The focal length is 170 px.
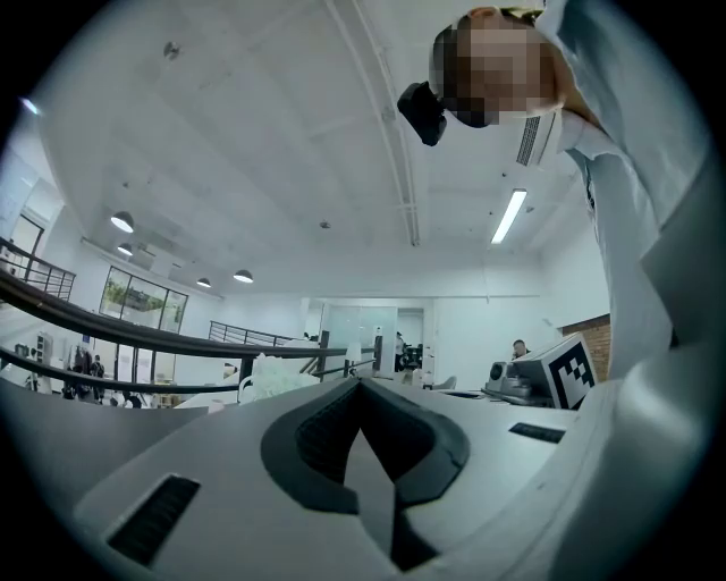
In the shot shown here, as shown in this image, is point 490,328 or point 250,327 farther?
point 250,327

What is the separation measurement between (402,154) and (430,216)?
1.384 meters

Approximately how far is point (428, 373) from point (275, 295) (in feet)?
15.798

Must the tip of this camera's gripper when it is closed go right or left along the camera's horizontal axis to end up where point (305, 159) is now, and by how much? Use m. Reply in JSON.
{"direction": "left", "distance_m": 0.890}

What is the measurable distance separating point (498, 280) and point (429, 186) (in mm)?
2399

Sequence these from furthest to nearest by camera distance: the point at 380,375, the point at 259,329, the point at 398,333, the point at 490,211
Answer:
the point at 398,333 > the point at 259,329 > the point at 490,211 > the point at 380,375

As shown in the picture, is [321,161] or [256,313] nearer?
[321,161]

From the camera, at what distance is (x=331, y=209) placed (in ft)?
10.664

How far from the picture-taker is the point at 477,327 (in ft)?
9.906

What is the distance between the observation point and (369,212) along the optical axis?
3272mm

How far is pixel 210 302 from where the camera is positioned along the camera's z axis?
5.211 metres

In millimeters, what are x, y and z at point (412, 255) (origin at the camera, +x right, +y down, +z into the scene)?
(1134, -776, 3784)

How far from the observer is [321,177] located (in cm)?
252.5

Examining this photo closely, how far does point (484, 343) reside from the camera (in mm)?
2886

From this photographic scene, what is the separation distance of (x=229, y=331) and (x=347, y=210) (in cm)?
550.0

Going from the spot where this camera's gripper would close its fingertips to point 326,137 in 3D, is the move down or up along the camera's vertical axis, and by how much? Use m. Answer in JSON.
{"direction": "up", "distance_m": 2.138}

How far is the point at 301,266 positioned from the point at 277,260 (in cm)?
105.6

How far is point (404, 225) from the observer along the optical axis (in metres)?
3.486

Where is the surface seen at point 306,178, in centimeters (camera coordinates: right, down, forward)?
(-96.0, -190.8, 255.1)

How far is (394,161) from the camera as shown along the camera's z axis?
192.0 centimetres

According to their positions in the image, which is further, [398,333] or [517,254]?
[398,333]

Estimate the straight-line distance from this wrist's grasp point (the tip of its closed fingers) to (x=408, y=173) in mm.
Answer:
2616

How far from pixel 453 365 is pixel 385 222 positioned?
327.8 centimetres

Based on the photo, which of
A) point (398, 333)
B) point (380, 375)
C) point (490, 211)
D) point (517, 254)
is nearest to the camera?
point (380, 375)

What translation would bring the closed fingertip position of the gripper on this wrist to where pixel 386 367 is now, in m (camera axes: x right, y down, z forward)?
(0.713, 2.339, 4.856)

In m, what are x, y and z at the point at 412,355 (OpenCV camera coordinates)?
(1.647, 2.205, 5.349)

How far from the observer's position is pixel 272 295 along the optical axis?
4.859 meters
